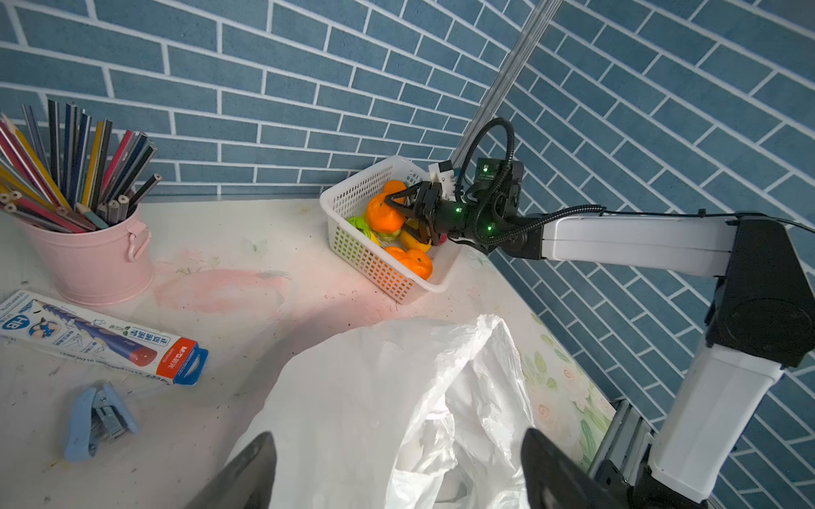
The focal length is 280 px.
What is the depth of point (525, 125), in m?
0.72
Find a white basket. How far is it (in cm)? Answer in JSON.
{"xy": [344, 200], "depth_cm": 55.7}
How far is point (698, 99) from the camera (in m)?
0.51
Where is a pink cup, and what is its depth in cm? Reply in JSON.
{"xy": [100, 266], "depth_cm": 31.2}
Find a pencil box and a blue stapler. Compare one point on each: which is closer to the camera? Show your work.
Pencil box: pixel (63, 329), depth ≈ 30.8 cm
Blue stapler: pixel (103, 419), depth ≈ 27.8 cm
Depths: 27.8 < 30.8
Answer: blue stapler
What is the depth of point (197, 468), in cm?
30.0
